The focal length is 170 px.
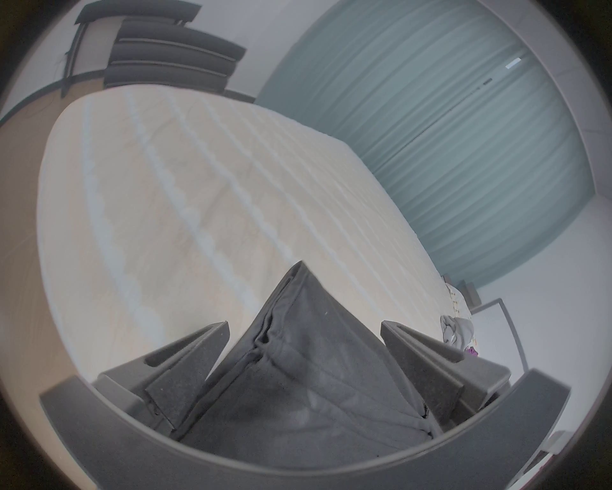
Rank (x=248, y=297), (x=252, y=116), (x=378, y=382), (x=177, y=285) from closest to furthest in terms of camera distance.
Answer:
(x=177, y=285) → (x=248, y=297) → (x=378, y=382) → (x=252, y=116)

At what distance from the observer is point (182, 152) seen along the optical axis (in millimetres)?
166

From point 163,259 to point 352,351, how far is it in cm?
21.9

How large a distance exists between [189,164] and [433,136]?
166.3 centimetres

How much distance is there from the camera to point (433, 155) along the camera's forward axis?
1064mm

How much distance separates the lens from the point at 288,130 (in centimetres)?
45.6

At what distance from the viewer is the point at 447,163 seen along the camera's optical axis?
3.380 ft

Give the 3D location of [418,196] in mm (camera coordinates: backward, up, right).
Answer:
(-1273, 430, 1005)

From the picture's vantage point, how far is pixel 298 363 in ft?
0.425

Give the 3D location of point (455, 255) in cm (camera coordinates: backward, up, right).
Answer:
(-128.7, -9.8, 148.7)

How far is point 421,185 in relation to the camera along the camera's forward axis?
122.3 centimetres

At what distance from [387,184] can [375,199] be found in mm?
858

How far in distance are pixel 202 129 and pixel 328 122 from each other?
156.9 cm

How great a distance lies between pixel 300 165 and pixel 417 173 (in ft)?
4.464

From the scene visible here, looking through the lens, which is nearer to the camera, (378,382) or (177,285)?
(177,285)

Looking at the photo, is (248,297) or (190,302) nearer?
(190,302)

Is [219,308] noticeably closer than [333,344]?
Yes

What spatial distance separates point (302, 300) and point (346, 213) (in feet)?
0.890

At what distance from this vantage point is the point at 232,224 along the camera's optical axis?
172mm

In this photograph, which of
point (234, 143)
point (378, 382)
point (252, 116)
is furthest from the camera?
point (252, 116)

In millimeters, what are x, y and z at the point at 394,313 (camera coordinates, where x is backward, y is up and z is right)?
(-305, -143, 186)

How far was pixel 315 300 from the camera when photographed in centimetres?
18.0

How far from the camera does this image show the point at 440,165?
41.94 inches
